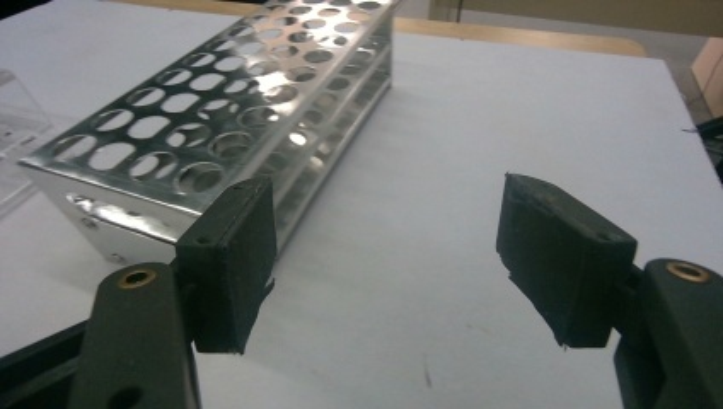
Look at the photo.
[request] How far away from the viewer does pixel (x=335, y=169) sit? Tell me briefly.
[reply] Pixel (x=335, y=169) has a depth from the camera of 10.5 inches.
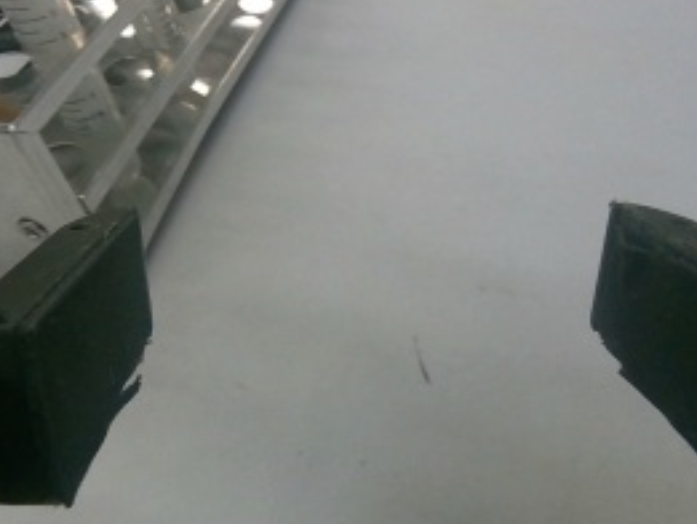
[request] How far away from the viewer does pixel (x=329, y=148) sit? Tell me briefly.
[reply] Pixel (x=329, y=148) has a depth from the camera of 8.8 inches.
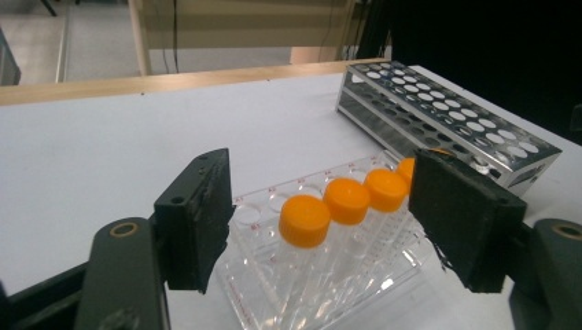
[request] How far away from the viewer does pixel (x=114, y=274) sit? Tell me briefly.
[reply] Pixel (x=114, y=274) has a depth from the camera of 2.1 inches.
